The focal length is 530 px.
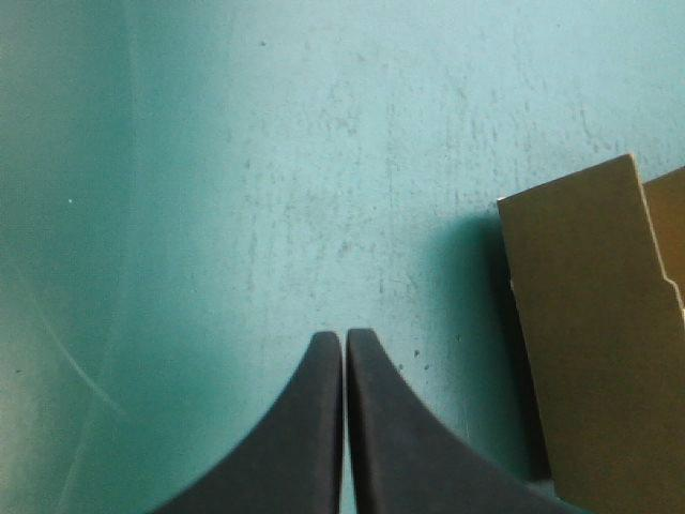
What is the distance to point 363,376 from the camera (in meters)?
0.093

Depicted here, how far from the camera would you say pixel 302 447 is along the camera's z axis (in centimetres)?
7.3

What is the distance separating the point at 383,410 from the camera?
8.2 centimetres

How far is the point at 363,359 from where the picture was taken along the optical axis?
0.327 ft

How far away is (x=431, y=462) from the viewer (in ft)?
0.224

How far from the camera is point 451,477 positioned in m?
0.064

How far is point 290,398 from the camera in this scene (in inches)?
3.41
